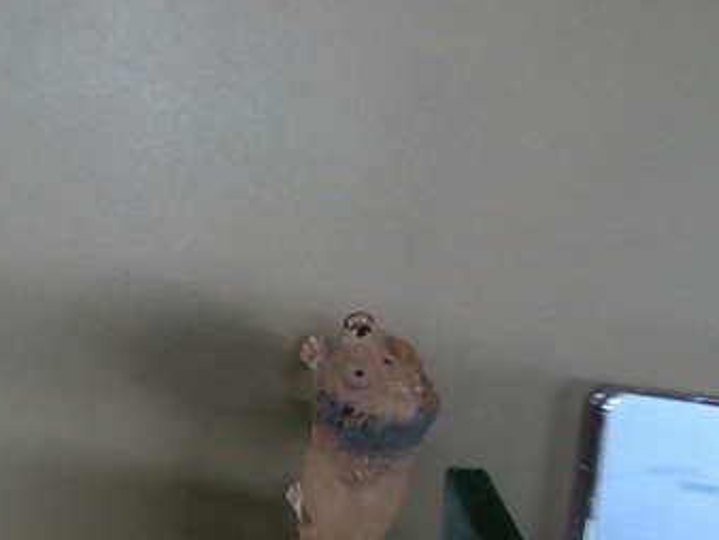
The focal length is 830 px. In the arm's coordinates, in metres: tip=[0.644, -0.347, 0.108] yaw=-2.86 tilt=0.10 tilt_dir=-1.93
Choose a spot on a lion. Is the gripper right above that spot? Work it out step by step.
Lion: pixel (356, 509)
Where the gripper would land: (206, 356)
Error right in the image ≈ 0.043 m
Error up in the image ≈ -0.036 m
Image right, in the arm's axes = (cos(yaw), sin(yaw)) = (cos(-2.86), sin(-2.86)) = (-0.961, -0.278)
Image up, in the arm's axes = (-sin(yaw), cos(yaw)) = (0.278, -0.961)
Move = error right * image right + error up * image up = 0.043 * (-0.961, -0.278) + (-0.036) * (0.278, -0.961) = (-0.051, 0.023) m
Target = tip + move = (0.644, -0.347) + (-0.051, 0.023) = (0.593, -0.324) m
Length of the move = sqrt((-0.051)^2 + 0.023^2) = 0.056 m
Lined up (within 0.02 m)? 0.056 >= 0.02, so no
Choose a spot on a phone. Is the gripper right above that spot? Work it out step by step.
Phone: pixel (696, 509)
Where the gripper would land: (206, 356)
Error right in the image ≈ 0.162 m
Error up in the image ≈ -0.053 m
Image right, in the arm's axes = (cos(yaw), sin(yaw)) = (cos(-2.86), sin(-2.86)) = (-0.961, -0.278)
Image up, in the arm's axes = (-sin(yaw), cos(yaw)) = (0.278, -0.961)
Move = error right * image right + error up * image up = 0.162 * (-0.961, -0.278) + (-0.053) * (0.278, -0.961) = (-0.170, 0.006) m
Target = tip + move = (0.644, -0.347) + (-0.170, 0.006) = (0.474, -0.341) m
Length of the move = sqrt((-0.170)^2 + 0.006^2) = 0.170 m
Lined up (within 0.02 m)? 0.170 >= 0.02, so no
